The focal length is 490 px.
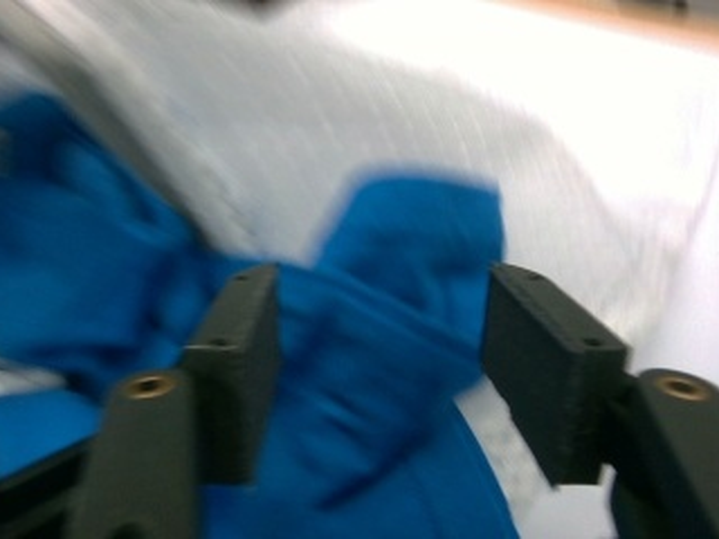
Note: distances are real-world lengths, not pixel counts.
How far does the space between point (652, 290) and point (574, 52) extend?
0.212m

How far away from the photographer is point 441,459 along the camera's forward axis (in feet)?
0.454

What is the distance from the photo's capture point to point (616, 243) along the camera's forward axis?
21.6 centimetres

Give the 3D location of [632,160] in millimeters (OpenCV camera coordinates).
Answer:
(141, -56, 257)

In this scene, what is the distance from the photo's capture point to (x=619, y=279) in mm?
202

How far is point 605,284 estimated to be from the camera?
200 mm

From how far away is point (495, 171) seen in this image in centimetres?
24.6

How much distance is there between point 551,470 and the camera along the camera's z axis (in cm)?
7.6

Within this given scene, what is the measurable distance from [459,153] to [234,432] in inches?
8.42

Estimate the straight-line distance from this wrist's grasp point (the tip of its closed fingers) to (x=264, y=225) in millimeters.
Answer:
117

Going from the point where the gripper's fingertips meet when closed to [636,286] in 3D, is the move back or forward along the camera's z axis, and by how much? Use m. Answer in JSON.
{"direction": "forward", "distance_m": 0.087}

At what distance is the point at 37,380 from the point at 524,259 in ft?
0.612

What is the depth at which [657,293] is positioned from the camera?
19.8 cm

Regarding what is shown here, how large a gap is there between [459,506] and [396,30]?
1.076ft

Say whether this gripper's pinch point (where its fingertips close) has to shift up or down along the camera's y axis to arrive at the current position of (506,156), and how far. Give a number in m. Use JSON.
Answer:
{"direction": "up", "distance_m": 0.065}

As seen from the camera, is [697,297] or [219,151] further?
[219,151]

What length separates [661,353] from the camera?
0.179 m

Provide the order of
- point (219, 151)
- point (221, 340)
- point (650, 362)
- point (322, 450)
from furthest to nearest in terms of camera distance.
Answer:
1. point (219, 151)
2. point (650, 362)
3. point (322, 450)
4. point (221, 340)

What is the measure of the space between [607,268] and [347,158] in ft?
0.430

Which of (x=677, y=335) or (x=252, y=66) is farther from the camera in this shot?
(x=252, y=66)

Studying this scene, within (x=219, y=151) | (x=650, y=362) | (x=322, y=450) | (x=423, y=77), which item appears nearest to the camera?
(x=322, y=450)

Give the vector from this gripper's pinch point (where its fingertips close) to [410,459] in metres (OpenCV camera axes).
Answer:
(0.010, 0.047, 0.025)

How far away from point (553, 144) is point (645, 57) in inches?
5.50

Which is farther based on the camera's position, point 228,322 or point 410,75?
point 410,75

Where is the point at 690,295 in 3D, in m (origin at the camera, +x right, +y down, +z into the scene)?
(0.132, 0.010, 0.199)

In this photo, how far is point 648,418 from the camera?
62mm

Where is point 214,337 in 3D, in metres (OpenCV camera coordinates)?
(-0.022, 0.010, 0.072)
